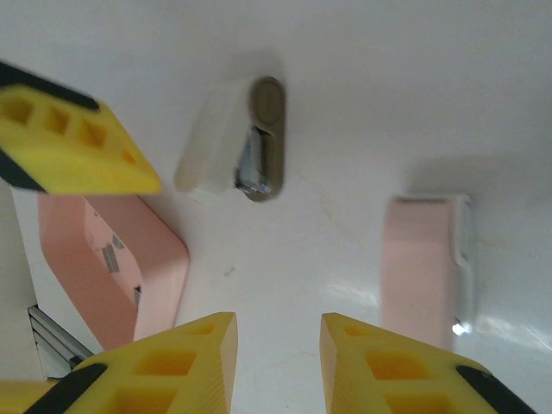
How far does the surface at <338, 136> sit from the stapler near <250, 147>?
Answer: About 4.4cm.
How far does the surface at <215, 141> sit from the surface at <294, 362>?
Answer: About 14.3cm.
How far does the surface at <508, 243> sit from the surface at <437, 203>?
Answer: About 3.5cm.
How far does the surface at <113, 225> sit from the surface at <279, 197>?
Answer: About 12.7cm.
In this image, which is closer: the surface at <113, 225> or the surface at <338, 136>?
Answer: The surface at <338, 136>, I think.
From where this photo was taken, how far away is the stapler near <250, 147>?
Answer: Approximately 17.0cm.
